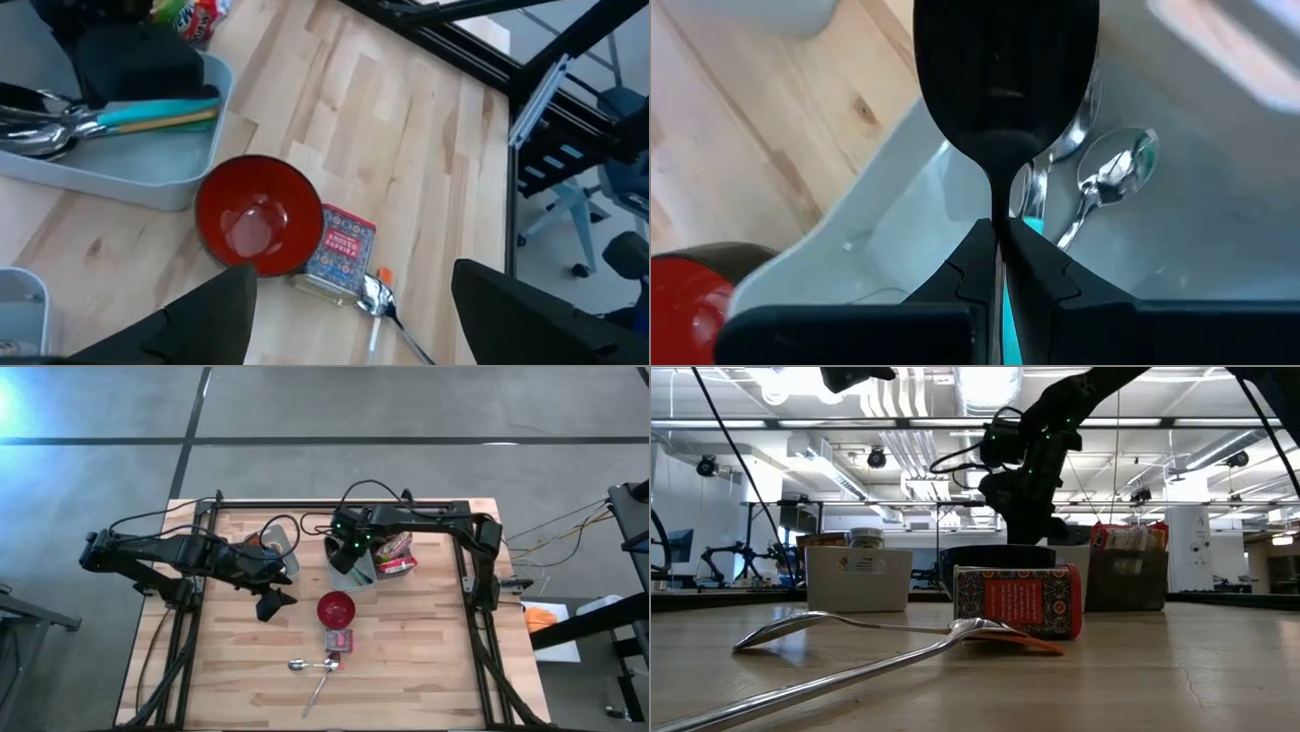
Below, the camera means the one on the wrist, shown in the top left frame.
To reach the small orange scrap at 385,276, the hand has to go right.
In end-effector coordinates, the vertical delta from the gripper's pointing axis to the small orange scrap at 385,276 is 16 centimetres down.
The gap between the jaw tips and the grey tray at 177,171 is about 32 centimetres.
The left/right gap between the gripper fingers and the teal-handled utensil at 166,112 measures 16 centimetres to the left.
